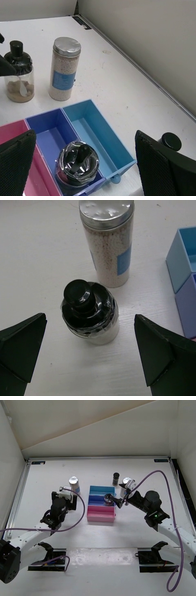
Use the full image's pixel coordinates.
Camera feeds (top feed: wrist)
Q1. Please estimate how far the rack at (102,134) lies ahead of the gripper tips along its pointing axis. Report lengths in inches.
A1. Something like 5.7 inches.

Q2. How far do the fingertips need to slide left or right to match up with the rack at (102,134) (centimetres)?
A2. Best guess: 2.8 centimetres to the right.

